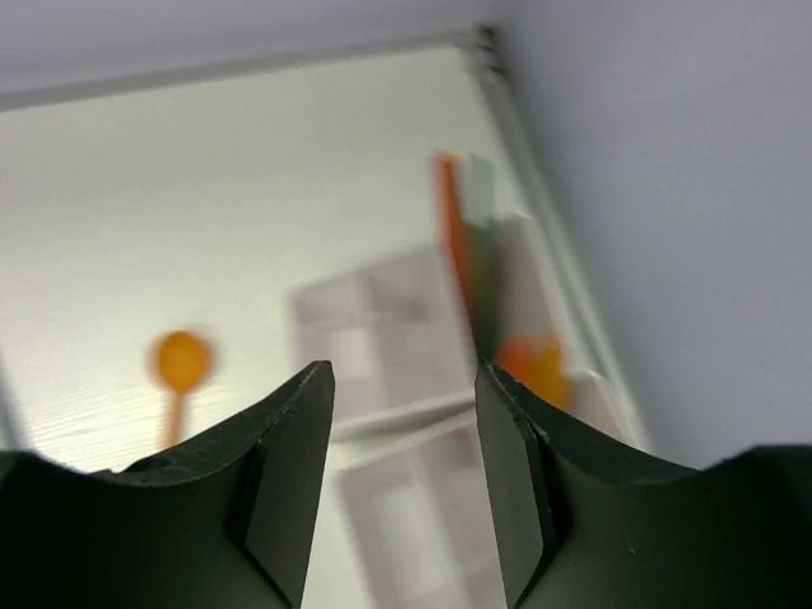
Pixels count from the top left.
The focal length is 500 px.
The fingertips would come level with the white organizer at [415, 504] after a forward move of 37mm.
With respect to the fingers, the orange spoon at [182, 354] is located on the left.
The lateral offset of the white organizer at [415, 504] from the gripper fingertips is 9mm to the right.
Depth-wise, along the approach, the orange spoon at [182, 354] lies in front of the fingers by 126mm.
